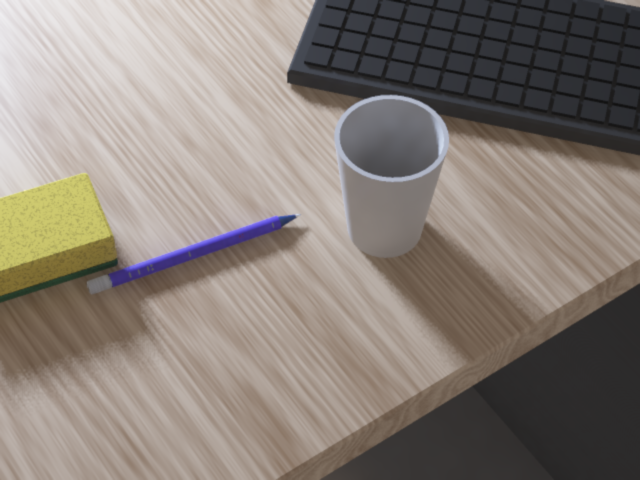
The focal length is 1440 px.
<question>how far away is the cup @ 391,152 from the pen @ 188,253
Report lengths in mm. Reply in plain English.</question>
<answer>Just about 141 mm.</answer>
<question>how far away is point 594,15 from point 606,355
Report lengths in mm. Reply in plain English.</question>
<answer>Just about 584 mm.</answer>
<question>how far away is point 63,9 from point 103,262
Report lengths in mm. Reply in plain English.</question>
<answer>Just about 237 mm.</answer>
<question>how far away is point 130,17 from point 602,341
Report lengths in mm. Reply in plain English.</question>
<answer>Just about 696 mm.</answer>
<question>Which has the larger depth value, point 602,341 or the cup @ 391,152? Reply in plain English.</question>
<answer>Point 602,341 sits farther back.</answer>
